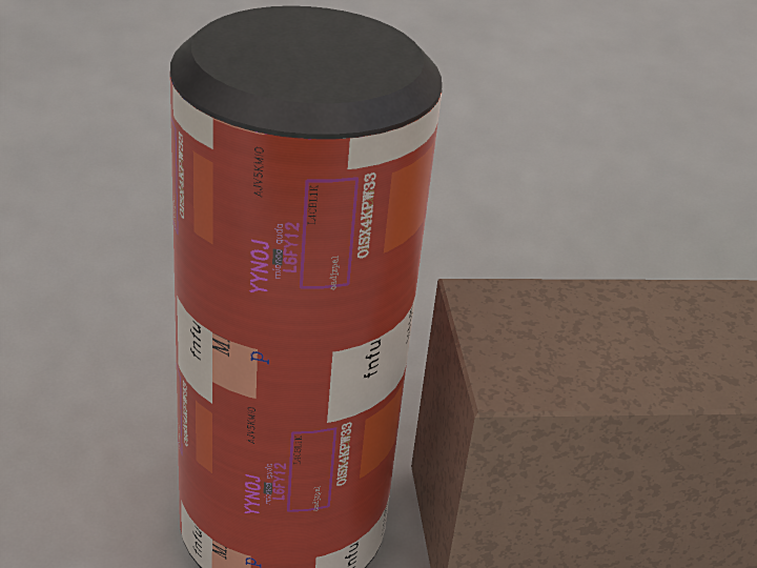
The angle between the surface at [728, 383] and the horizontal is 0°.
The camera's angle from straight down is 55°.
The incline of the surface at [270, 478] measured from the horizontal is 90°.
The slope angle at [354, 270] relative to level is 90°.
